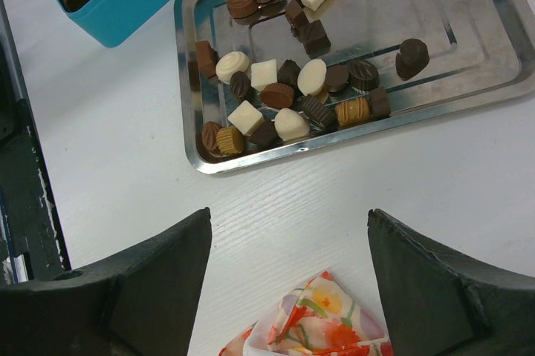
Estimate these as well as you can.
Is a small rightward camera yaw a good way to centre the tray at pixel (x=489, y=66)?
A: no B: yes
B
If the tray at pixel (x=489, y=66) gets towed away from the middle of the image, which side goes last, left or right?
A: left B: right
A
